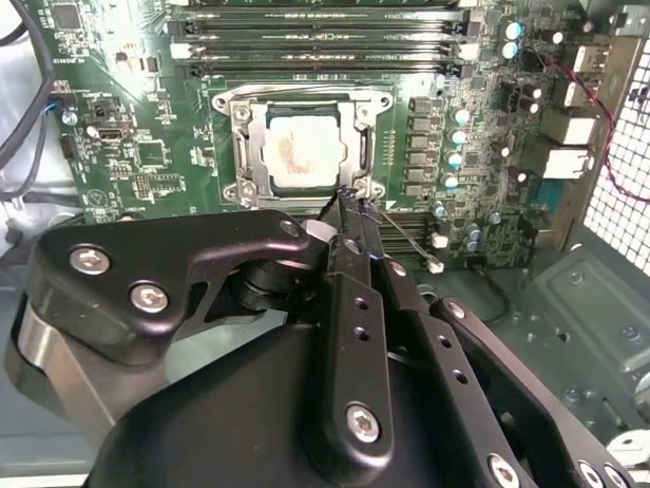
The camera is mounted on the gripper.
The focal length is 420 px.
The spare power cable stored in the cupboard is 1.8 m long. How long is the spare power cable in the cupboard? The spare power cable is 1.8 m long.
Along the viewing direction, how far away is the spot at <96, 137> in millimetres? 242mm
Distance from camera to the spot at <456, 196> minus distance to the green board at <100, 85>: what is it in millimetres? 46mm
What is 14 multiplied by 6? 14 multiplied by 6 is 84.
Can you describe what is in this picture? A black robotic gripper reaches over a green computer motherboard toward the processor socket, with memory slots and other components around it.
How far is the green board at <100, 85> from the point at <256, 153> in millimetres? 93mm
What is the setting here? Inside an open computer case
